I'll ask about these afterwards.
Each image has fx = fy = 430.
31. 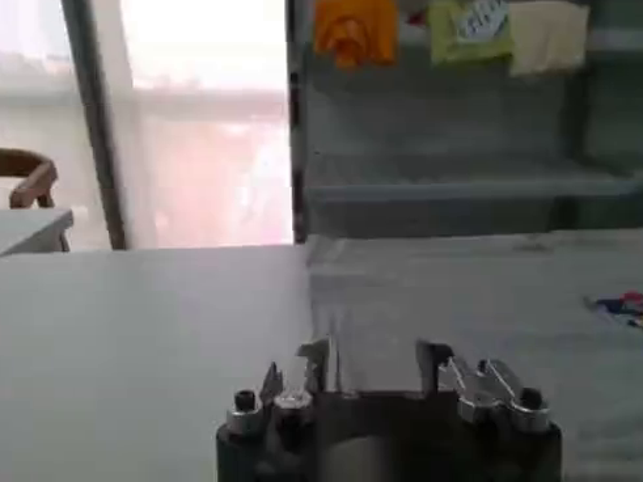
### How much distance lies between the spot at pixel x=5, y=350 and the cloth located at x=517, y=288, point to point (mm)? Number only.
451

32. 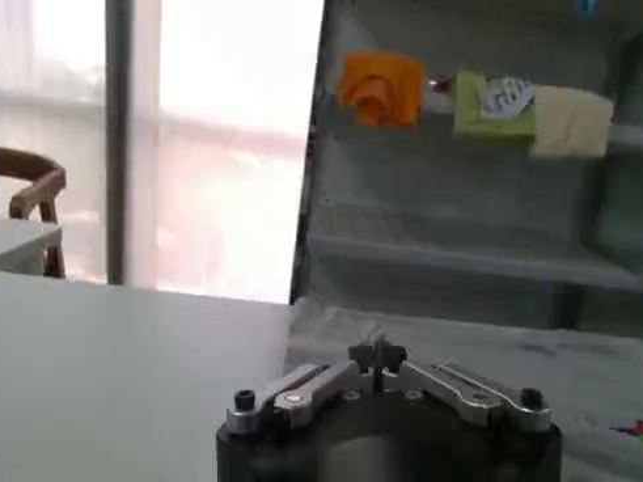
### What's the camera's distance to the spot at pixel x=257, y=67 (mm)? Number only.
1485

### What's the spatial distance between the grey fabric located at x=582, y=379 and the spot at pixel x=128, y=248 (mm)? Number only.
1619

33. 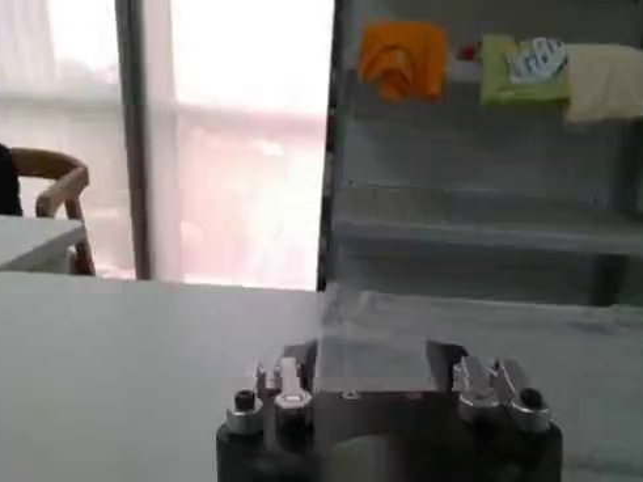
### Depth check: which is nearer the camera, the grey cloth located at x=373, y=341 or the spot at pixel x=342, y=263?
grey cloth located at x=373, y=341

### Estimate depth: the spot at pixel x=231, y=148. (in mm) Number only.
1553

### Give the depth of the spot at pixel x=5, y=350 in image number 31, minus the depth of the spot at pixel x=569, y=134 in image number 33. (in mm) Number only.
-927

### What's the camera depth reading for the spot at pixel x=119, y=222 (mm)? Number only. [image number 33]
1694

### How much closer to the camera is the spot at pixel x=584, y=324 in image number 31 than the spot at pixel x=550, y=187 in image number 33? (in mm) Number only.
970

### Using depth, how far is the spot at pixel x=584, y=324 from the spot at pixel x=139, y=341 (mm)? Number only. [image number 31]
375

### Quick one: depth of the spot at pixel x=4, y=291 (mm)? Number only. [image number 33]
442

